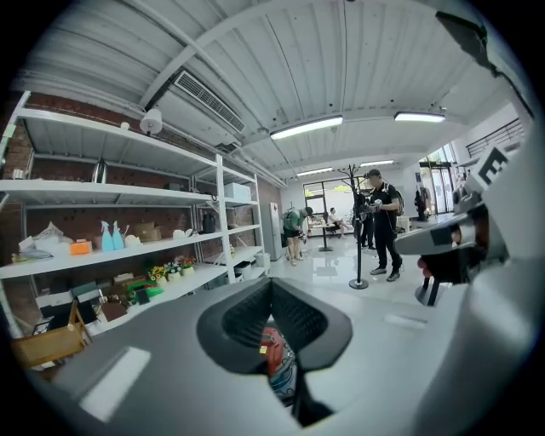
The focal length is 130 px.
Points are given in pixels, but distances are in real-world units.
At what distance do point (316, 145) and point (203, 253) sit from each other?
3.383 metres

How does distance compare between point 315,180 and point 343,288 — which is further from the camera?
point 315,180

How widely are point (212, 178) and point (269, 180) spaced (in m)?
2.944

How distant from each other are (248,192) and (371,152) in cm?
373.9

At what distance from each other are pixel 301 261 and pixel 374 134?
3.502m

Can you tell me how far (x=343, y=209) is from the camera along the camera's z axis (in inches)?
190.82

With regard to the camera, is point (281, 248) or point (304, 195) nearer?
point (281, 248)

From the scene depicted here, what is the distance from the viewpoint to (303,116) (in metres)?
1.827

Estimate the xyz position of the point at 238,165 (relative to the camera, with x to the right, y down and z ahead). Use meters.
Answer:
(-0.795, -1.309, 2.886)

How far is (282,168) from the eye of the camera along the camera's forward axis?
12.956 ft

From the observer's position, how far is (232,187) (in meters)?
1.700

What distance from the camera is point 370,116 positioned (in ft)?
4.796

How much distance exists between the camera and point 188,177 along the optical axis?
1558mm

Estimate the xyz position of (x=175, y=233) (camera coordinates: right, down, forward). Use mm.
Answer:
(-856, 120, 986)

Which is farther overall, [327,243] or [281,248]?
[327,243]

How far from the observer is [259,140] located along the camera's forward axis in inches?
85.78

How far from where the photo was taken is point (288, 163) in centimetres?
381.9

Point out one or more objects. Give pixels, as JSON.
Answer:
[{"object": "red vacuum", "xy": [274, 355]}]
